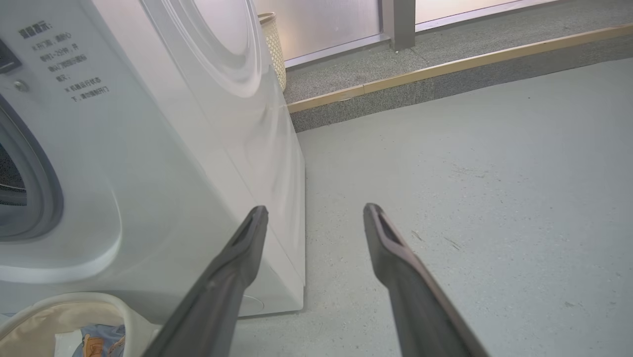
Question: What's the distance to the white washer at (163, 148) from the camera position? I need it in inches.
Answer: 7.2 inches.

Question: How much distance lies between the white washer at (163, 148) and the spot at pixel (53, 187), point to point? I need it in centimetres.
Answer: Best guess: 15.7 centimetres.

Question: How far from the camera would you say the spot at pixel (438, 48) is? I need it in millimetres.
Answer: 868 millimetres, roughly.

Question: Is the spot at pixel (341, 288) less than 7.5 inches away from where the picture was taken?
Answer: no

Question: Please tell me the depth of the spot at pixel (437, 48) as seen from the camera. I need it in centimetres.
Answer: About 86.5 centimetres.

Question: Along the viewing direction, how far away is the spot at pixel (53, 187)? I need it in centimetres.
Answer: Close to 23.0 centimetres.

